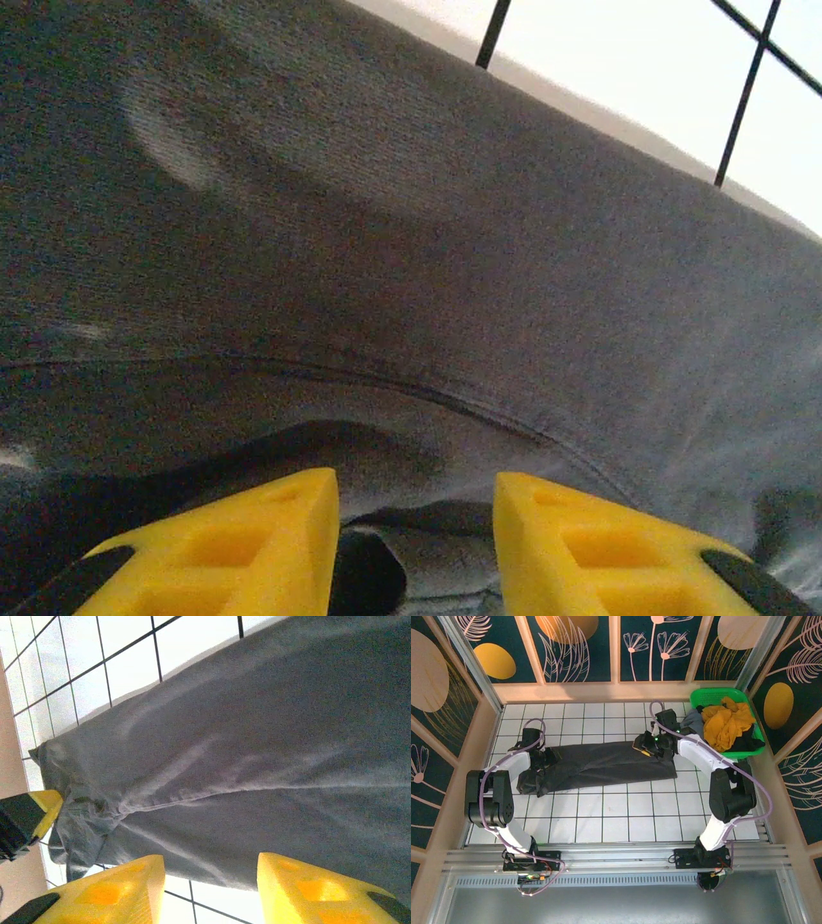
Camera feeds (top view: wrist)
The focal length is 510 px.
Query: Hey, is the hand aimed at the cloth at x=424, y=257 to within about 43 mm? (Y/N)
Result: Y
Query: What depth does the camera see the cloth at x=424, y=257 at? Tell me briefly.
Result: About 114 mm.
